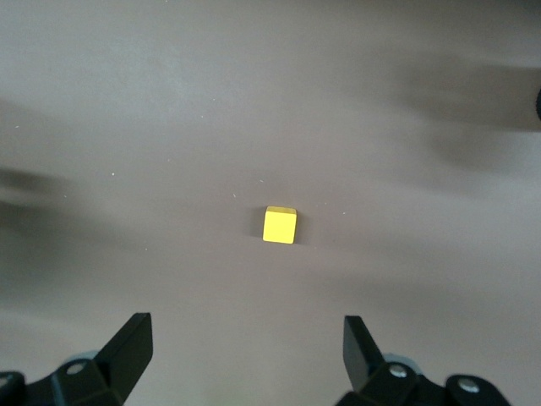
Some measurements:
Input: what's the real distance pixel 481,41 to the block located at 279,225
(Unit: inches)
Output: The distance is about 16.7 inches.
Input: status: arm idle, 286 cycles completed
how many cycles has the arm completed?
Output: the arm has completed 286 cycles.
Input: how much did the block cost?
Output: can't tell from the photo
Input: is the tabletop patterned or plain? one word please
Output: plain
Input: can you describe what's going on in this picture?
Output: a small yellow block sits near the middle of a plain grey surface, with soft shadows around it. two black gripper fingers poke in from the bottom corners, and a bit of something dark shows at the right edge.
